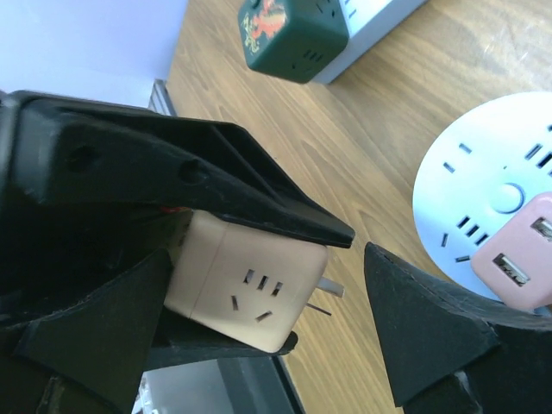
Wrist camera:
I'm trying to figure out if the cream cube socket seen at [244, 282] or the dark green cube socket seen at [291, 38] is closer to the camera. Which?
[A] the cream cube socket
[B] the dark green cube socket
A
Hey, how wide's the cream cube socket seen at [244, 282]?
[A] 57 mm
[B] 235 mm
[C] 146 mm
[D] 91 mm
A
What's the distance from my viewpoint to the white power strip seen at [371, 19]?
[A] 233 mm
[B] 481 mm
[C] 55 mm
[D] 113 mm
A
